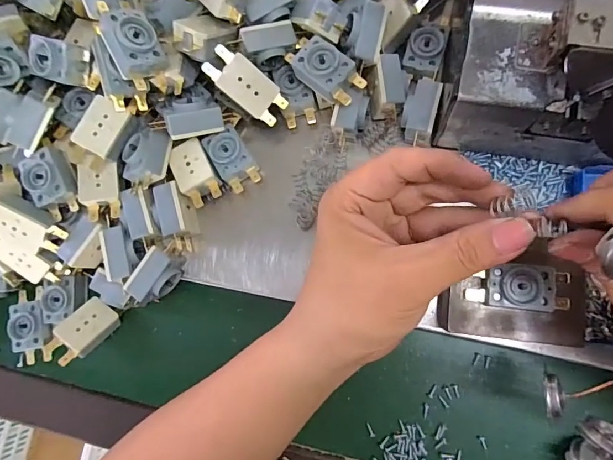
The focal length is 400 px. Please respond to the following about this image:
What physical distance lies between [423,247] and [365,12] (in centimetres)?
17.1

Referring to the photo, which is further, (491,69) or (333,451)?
(333,451)

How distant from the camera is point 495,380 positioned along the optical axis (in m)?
0.279

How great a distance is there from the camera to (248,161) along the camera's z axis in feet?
0.958

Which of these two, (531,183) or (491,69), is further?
(531,183)

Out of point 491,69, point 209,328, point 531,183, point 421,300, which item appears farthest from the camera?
point 209,328

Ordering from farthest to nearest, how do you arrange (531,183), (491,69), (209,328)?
1. (209,328)
2. (531,183)
3. (491,69)

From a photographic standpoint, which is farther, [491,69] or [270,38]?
[270,38]

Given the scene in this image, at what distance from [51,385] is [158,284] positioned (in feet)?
0.479

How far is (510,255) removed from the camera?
171 millimetres

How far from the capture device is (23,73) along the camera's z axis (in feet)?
0.953

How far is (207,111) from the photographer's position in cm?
28.4

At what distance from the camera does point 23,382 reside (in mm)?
337

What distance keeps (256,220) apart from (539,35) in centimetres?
20.9

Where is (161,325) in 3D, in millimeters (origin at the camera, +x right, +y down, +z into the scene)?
(-114, 76, 327)

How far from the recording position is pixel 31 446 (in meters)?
1.117

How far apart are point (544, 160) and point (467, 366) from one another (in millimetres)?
154

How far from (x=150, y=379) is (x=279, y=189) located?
189mm

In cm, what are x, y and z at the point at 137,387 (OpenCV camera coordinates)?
(-13.7, 12.8, 33.5)

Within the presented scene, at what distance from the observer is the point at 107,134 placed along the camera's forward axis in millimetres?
280

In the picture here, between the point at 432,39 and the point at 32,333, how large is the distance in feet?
1.217

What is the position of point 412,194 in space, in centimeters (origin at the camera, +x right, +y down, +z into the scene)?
(5.6, -1.8, 20.8)

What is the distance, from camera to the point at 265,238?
29.9 centimetres
